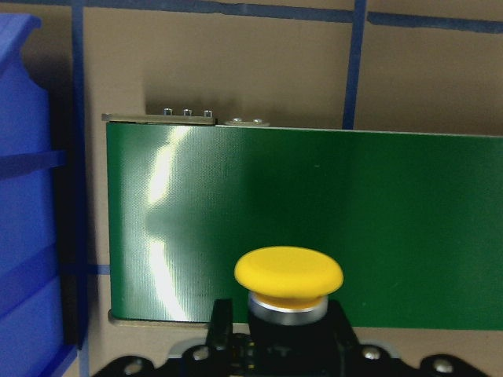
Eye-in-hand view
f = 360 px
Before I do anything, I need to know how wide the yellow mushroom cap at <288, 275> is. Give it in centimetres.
About 4.3 centimetres, judging by the image.
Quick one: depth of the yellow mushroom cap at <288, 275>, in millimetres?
138 millimetres or so.
